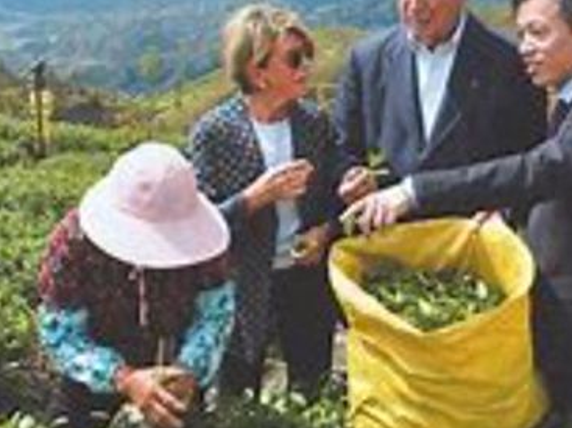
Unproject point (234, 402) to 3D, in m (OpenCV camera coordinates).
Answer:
(-0.15, 0.56, 4.69)

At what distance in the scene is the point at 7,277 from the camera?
791 cm

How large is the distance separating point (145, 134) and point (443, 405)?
53.5 feet

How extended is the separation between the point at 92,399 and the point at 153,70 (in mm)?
47395

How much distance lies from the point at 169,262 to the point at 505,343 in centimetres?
101

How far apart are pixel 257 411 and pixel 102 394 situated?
58 centimetres

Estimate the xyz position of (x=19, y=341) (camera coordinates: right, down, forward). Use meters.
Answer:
(-1.11, 0.53, 6.50)

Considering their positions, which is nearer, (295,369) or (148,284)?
(148,284)

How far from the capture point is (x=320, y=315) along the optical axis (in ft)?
16.7

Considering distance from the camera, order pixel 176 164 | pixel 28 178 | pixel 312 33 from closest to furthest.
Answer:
1. pixel 176 164
2. pixel 312 33
3. pixel 28 178

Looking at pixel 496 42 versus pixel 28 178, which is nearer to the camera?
pixel 496 42

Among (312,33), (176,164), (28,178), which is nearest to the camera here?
(176,164)

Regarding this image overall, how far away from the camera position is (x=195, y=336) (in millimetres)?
3993

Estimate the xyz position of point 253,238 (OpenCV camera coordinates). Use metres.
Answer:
(-0.10, 0.08, 4.76)

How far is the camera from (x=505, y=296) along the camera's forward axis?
4532mm

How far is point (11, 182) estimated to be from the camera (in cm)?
1126

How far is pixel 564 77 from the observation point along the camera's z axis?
442 centimetres

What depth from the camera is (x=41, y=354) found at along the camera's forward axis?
252 inches

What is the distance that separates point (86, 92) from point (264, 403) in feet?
115

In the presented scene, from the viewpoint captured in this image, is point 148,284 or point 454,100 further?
point 454,100

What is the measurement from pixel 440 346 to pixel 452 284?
0.56 meters

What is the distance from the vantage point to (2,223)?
29.7ft

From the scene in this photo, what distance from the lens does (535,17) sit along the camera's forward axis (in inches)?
171
